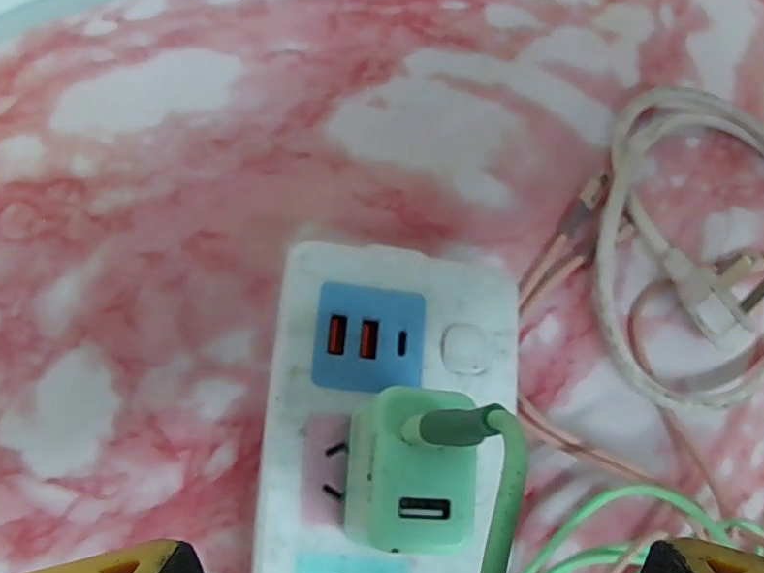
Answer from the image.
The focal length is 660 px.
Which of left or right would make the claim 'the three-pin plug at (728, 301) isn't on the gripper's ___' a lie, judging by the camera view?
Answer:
right
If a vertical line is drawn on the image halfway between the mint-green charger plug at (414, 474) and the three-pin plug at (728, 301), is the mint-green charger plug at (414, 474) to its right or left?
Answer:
left
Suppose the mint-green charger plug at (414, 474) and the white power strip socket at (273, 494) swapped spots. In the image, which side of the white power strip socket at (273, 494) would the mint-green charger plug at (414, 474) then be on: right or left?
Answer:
left
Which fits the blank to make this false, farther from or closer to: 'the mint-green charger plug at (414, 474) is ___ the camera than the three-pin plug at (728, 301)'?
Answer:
farther from
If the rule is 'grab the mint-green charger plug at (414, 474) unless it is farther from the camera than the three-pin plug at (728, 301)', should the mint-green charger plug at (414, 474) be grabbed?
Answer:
yes
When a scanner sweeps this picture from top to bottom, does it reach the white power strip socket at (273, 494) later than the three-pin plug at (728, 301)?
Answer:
yes
